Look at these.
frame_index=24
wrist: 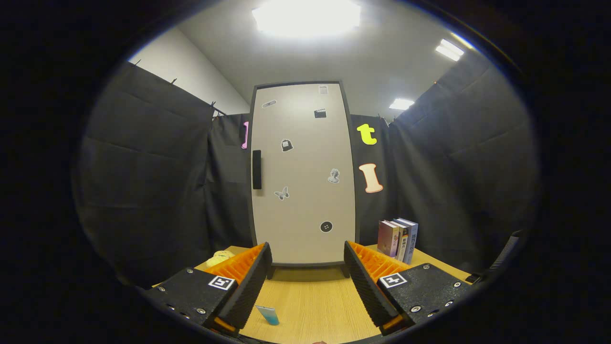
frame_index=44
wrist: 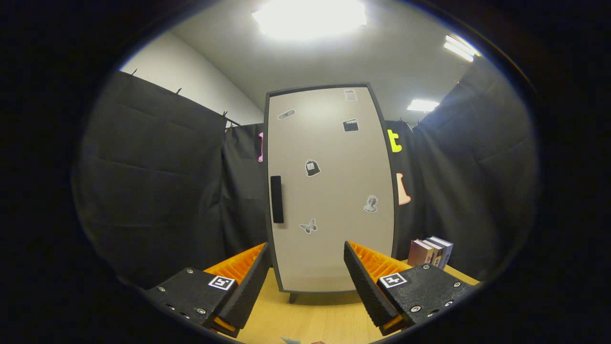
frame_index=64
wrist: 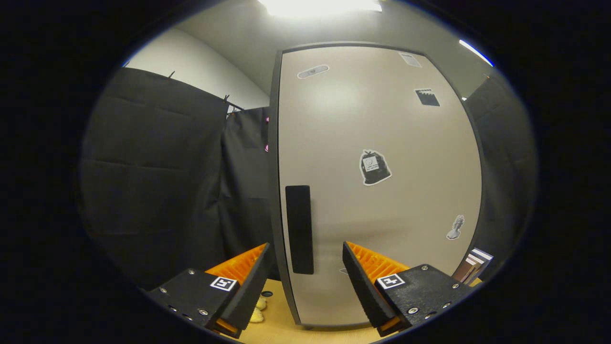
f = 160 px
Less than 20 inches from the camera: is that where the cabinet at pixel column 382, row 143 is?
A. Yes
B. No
A. Yes

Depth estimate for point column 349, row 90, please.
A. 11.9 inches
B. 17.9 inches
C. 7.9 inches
C. 7.9 inches

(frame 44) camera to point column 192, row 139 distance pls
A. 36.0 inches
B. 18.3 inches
A. 36.0 inches

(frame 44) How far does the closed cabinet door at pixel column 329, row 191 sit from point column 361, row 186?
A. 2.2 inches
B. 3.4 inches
B. 3.4 inches

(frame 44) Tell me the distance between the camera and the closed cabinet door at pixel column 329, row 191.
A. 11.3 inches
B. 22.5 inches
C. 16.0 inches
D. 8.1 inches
C. 16.0 inches

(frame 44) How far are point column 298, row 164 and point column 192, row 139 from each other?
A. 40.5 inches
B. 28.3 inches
A. 40.5 inches

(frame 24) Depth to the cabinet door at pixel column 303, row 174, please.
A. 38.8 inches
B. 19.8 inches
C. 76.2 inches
B. 19.8 inches

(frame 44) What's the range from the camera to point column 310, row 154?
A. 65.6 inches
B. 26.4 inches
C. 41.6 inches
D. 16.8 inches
D. 16.8 inches

